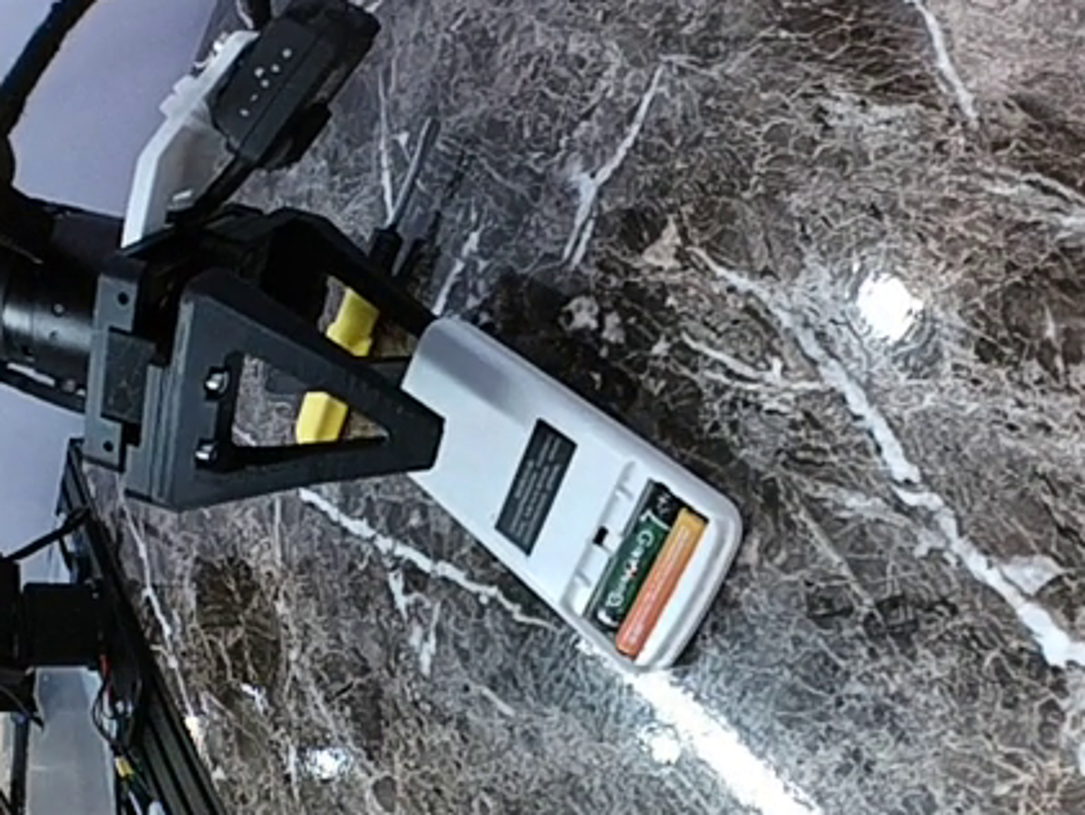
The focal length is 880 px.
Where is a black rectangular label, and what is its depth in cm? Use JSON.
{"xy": [545, 460], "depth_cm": 25.4}
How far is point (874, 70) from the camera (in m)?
0.199
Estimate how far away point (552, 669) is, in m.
0.272
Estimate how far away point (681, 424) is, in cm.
24.1
